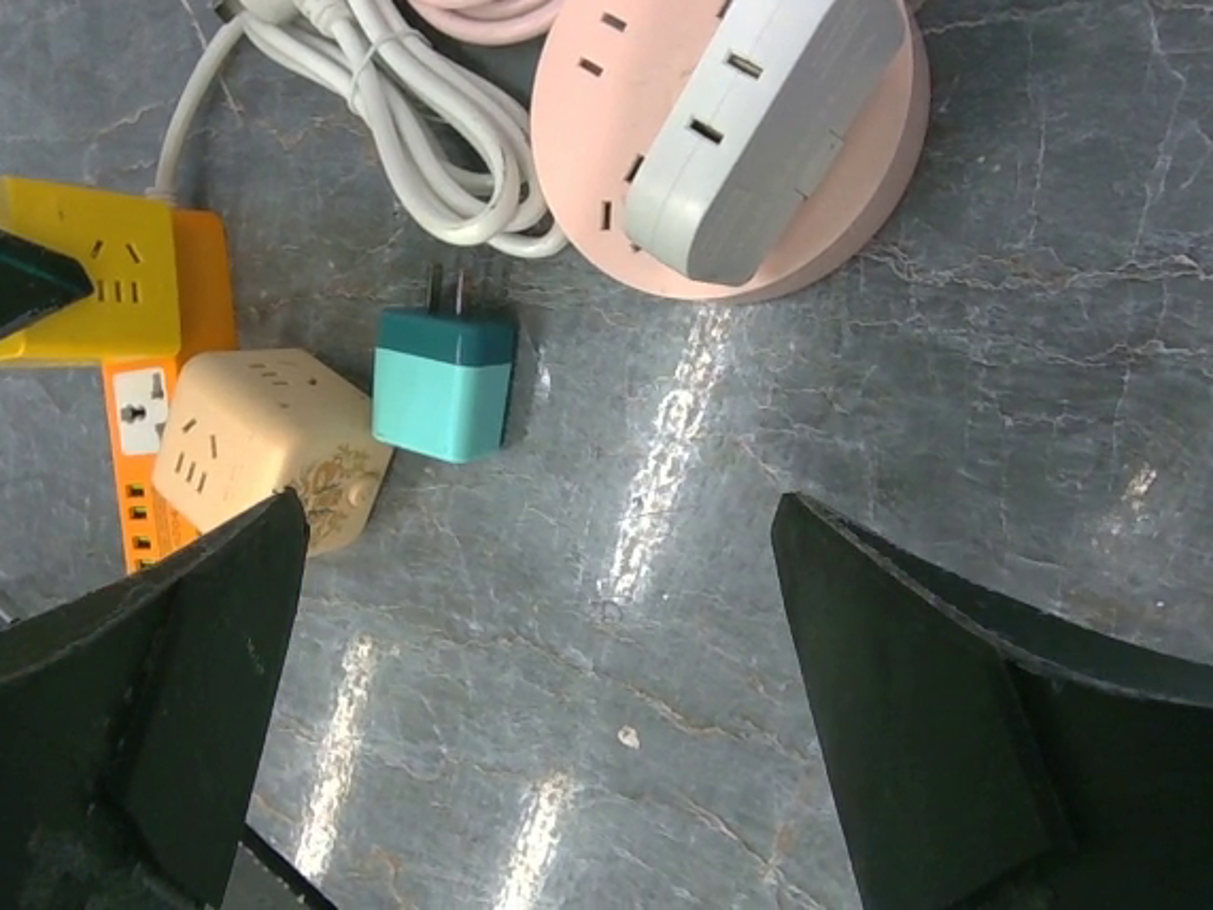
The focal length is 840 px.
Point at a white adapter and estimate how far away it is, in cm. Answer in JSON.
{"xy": [806, 39], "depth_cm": 14.2}
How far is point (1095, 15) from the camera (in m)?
0.189
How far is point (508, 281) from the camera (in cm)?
27.6
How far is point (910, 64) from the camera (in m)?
0.184
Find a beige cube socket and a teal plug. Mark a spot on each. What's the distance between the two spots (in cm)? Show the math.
Beige cube socket: at (264, 422), depth ≈ 26.3 cm
Teal plug: at (442, 362), depth ≈ 25.9 cm
Gap across the image ≈ 6.0 cm
Depth gap = 26.3 - 25.9 = 0.4 cm
Total distance = √(gap across the image² + depth gap²) = √(6.0² + 0.4²) = 6.0 cm
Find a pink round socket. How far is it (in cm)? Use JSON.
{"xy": [631, 28], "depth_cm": 21.6}
